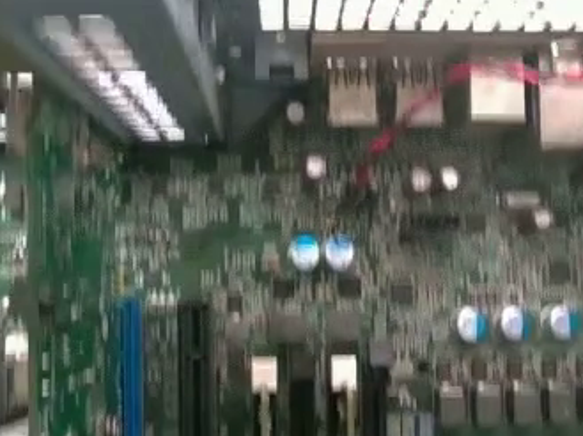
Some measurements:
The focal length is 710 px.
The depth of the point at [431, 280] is 19.9 cm.
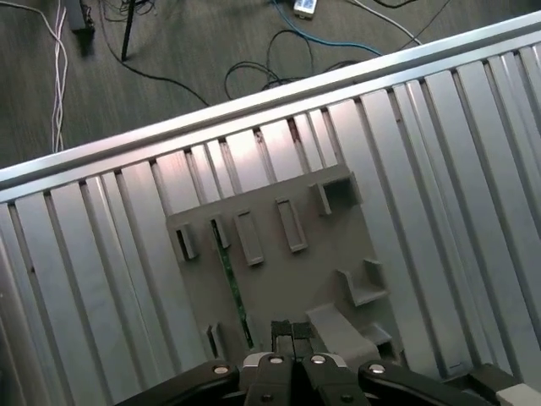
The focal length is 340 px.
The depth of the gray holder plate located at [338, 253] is 36.2 cm.
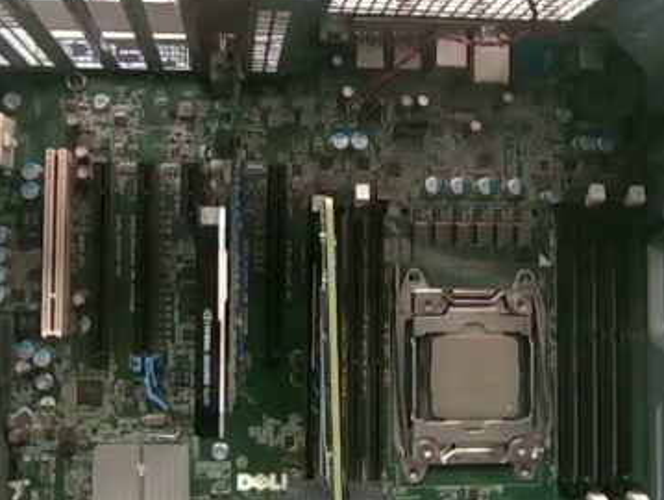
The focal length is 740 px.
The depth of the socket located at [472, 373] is 35.6 cm.
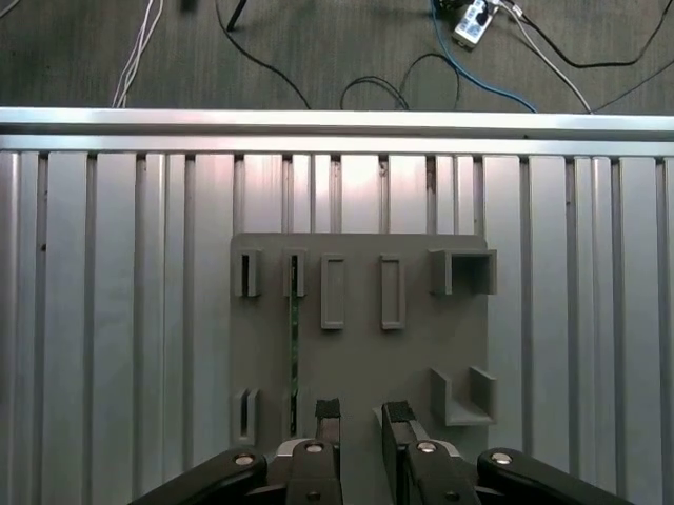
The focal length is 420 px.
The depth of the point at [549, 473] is 10.3 cm.
